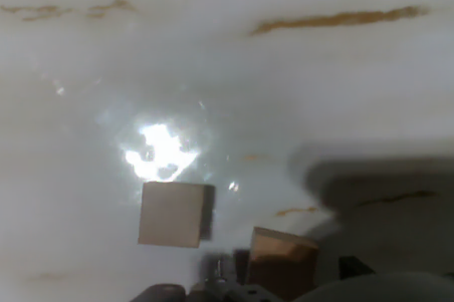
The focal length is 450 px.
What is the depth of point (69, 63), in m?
0.246
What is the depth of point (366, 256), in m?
0.239
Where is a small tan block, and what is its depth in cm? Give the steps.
Location: (172, 200)
Edge pixels: (169, 245), (175, 183)
Size in pixels = sqrt((175 - 169)^2 + (245 - 183)^2) = 62 px
Actual size ≈ 2.9 cm
Depth = focal length * actual size / size in pixels = 450 * 2.9 / 62 = 21.0 cm
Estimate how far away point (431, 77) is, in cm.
23.6
